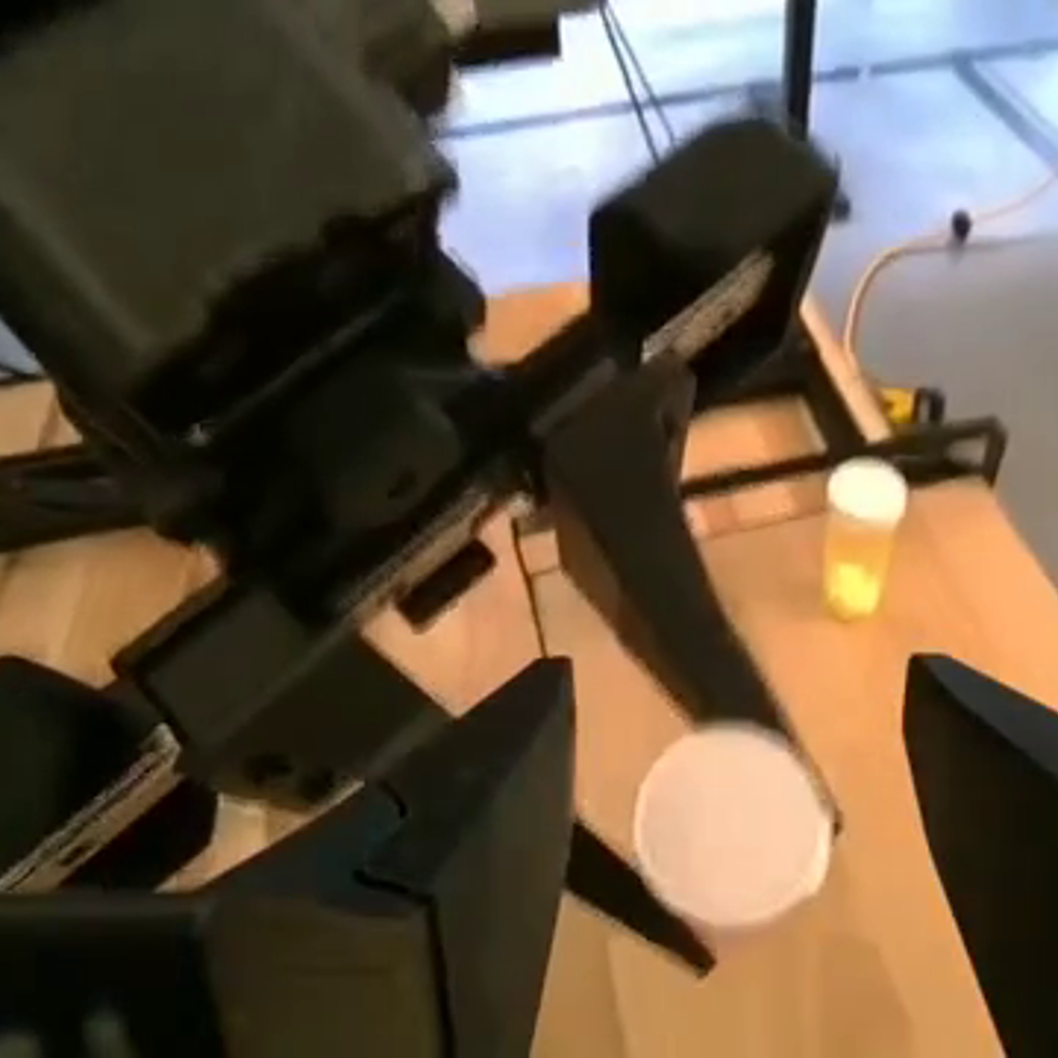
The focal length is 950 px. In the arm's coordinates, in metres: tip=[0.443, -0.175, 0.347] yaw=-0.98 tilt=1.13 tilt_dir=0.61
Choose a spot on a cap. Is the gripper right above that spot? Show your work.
Cap: pixel (733, 815)
Spot straight below the gripper: (751, 810)
Gap right in the image ≈ -0.003 m
Gap up in the image ≈ -0.001 m
Image right, in the arm's axes = (cos(yaw), sin(yaw)) = (cos(-0.98), sin(-0.98)) = (0.557, -0.830)
Image up, in the arm's axes = (-sin(yaw), cos(yaw)) = (0.830, 0.557)
Move = gap right × image right + gap up × image up = -0.003 × (0.557, -0.830) + (-0.001) × (0.830, 0.557) = (-0.003, 0.002) m
Goal = tip + move = (0.443, -0.175) + (-0.003, 0.002) = (0.440, -0.173) m
Distance to move = √((-0.003)² + 0.002²) = 0.004 m
Lined up (within 0.02 m)? 0.004 < 0.02, so yes
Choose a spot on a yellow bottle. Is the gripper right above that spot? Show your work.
Yellow bottle: pixel (859, 536)
Spot straight below the gripper: (751, 810)
Gap right in the image ≈ 0.051 m
Gap up in the image ≈ 0.168 m
Image right, in the arm's axes = (cos(yaw), sin(yaw)) = (cos(-0.98), sin(-0.98)) = (0.557, -0.830)
Image up, in the arm's axes = (-sin(yaw), cos(yaw)) = (0.830, 0.557)
Move = gap right × image right + gap up × image up = 0.051 × (0.557, -0.830) + 0.168 × (0.830, 0.557) = (0.168, 0.051) m
Goal = tip + move = (0.443, -0.175) + (0.168, 0.051) = (0.611, -0.124) m
Distance to move = √(0.168² + 0.051²) = 0.176 m
Lined up (within 0.02 m)? 0.176 ≥ 0.02, so no
